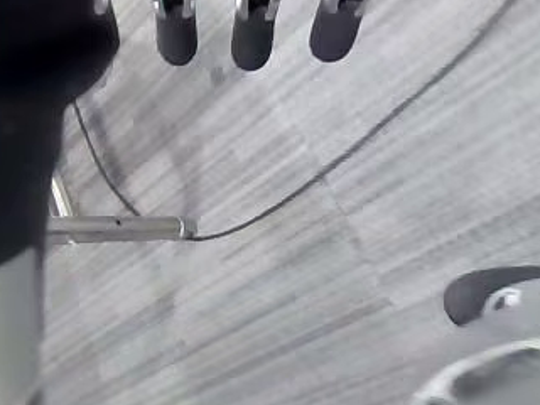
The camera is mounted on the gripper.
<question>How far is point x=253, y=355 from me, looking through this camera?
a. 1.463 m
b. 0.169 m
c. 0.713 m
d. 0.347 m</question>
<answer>c. 0.713 m</answer>
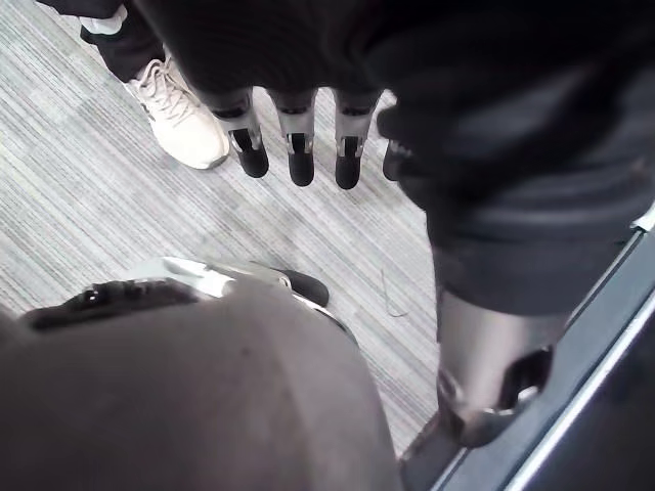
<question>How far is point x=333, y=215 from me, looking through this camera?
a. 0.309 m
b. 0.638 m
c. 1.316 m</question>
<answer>b. 0.638 m</answer>
